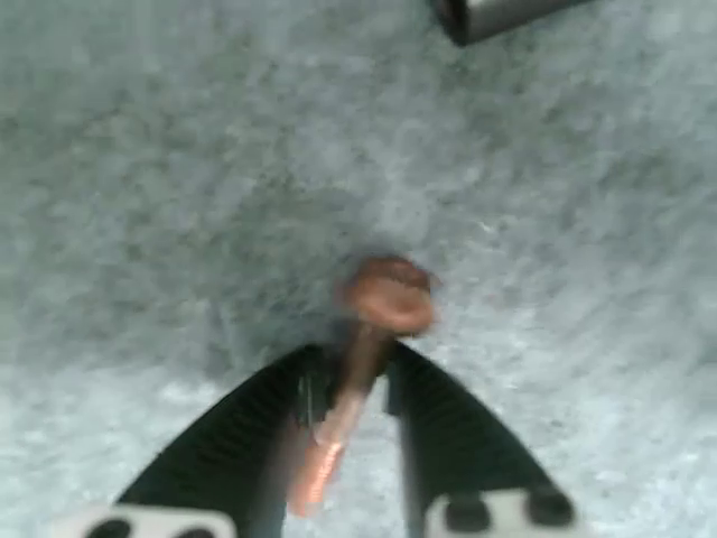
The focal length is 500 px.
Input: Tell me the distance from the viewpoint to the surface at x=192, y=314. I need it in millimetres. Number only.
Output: 108
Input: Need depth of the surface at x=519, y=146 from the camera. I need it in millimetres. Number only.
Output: 106
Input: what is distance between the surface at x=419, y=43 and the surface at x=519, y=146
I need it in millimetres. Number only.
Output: 30
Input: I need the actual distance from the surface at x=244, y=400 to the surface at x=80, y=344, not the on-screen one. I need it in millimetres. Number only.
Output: 37
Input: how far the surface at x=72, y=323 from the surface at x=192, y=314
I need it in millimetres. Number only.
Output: 24
